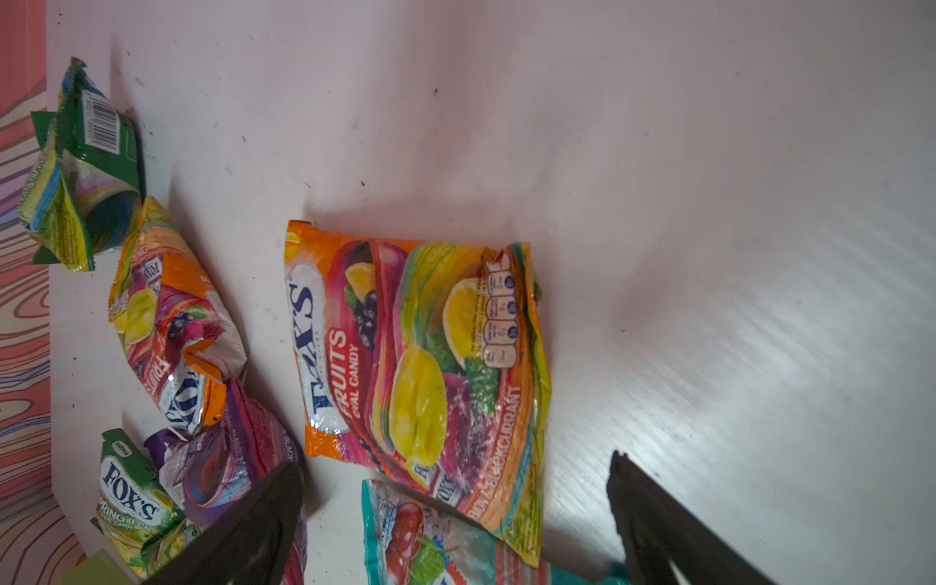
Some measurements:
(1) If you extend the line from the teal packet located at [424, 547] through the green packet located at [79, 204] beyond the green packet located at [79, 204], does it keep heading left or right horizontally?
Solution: left
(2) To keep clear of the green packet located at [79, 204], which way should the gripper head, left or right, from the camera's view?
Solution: right
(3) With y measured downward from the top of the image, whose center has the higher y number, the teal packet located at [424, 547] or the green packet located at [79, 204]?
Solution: the teal packet
